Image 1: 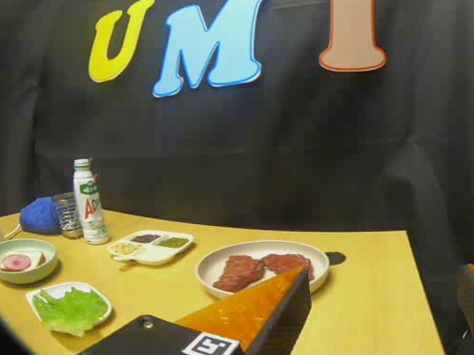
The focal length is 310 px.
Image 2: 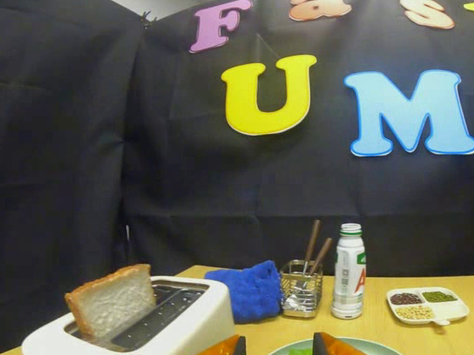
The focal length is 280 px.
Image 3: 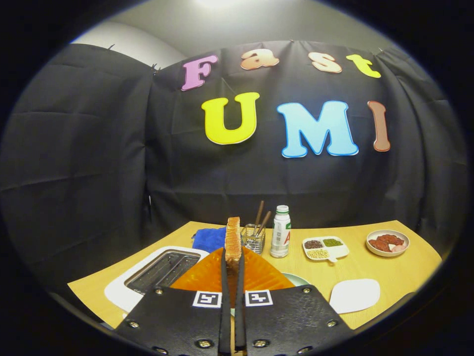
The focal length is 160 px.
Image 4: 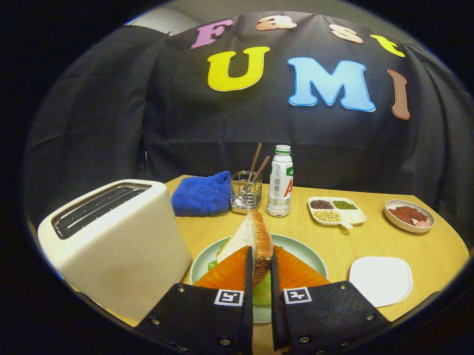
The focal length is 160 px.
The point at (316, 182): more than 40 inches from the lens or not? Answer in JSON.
{"answer": false}
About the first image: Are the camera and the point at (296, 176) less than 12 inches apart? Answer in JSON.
{"answer": false}
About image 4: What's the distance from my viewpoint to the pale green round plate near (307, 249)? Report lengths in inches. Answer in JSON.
{"answer_in": 9.0}
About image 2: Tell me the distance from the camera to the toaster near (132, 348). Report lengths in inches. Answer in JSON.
{"answer_in": 6.0}
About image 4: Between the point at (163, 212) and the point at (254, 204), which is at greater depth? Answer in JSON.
{"answer": "point at (254, 204)"}
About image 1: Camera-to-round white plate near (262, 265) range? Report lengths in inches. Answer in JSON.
{"answer_in": 18.6}
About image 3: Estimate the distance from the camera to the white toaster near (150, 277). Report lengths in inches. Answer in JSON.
{"answer_in": 7.8}
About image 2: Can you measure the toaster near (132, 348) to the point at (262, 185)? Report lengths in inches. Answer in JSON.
{"answer_in": 27.2}
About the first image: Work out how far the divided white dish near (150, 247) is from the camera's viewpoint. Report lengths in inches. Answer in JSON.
{"answer_in": 23.9}
